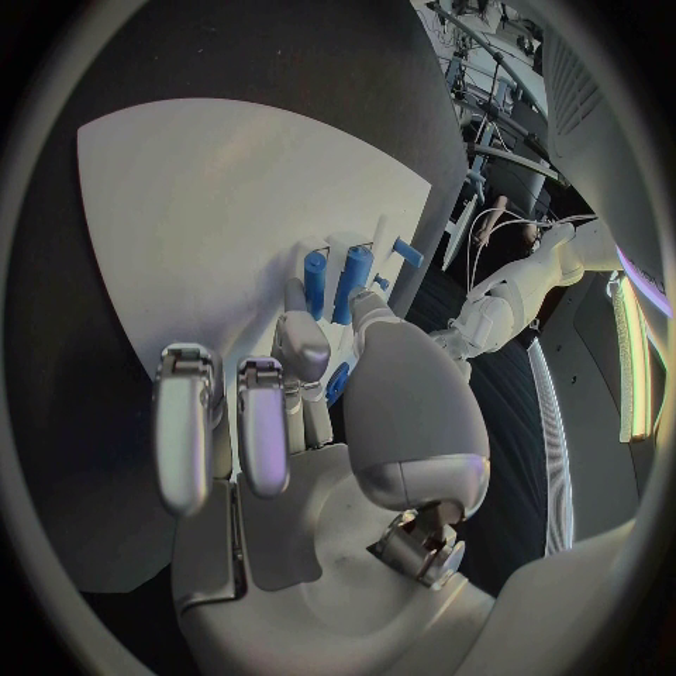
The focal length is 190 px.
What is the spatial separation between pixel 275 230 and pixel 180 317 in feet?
0.22

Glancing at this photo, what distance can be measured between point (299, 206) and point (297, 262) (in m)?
0.03

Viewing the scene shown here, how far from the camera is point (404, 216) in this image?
23.8 cm

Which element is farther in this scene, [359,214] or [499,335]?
[499,335]

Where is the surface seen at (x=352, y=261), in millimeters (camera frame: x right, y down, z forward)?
(16, -49, 147)

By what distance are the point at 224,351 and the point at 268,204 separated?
3.21 inches

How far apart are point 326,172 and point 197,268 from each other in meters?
0.09

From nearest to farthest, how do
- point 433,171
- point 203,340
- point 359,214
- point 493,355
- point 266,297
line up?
point 203,340, point 266,297, point 359,214, point 433,171, point 493,355

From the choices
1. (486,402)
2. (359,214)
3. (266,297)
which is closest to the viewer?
(266,297)

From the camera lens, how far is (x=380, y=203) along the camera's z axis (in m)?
0.18

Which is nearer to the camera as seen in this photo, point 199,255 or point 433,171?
point 199,255

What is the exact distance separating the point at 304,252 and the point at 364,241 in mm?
60

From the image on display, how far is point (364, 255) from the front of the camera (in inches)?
6.01

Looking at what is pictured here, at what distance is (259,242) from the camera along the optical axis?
10.1cm

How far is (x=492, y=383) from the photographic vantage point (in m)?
1.34

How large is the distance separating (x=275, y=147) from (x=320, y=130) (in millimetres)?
33

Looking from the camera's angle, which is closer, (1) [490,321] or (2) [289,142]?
(2) [289,142]

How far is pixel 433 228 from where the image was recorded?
425mm

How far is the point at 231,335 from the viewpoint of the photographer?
0.12 meters

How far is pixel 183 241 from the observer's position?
67 millimetres

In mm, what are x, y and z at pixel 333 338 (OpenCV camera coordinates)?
(0, 1, 264)

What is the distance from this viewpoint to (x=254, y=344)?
0.460ft

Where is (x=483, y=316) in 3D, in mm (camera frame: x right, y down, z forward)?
(294, -34, 302)
